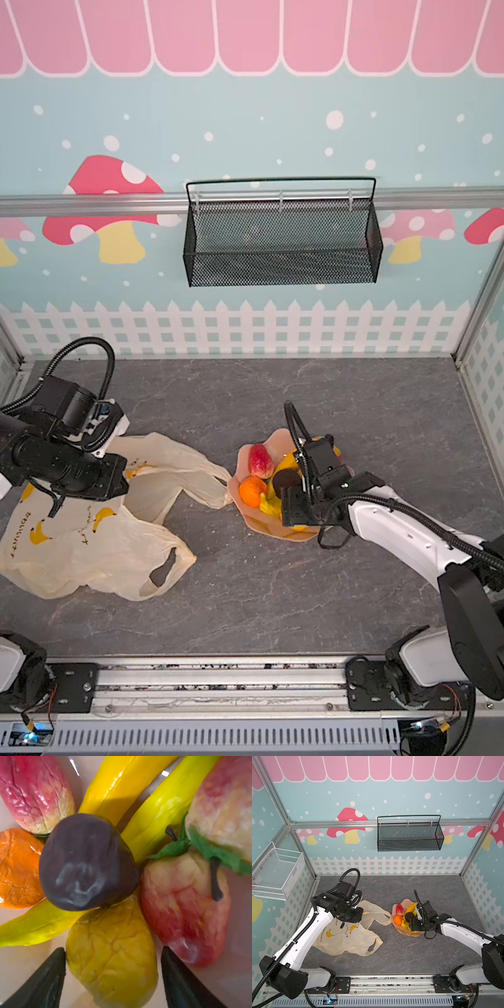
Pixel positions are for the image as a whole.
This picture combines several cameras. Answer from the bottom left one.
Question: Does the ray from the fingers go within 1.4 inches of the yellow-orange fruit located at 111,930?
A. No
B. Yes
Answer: B. Yes

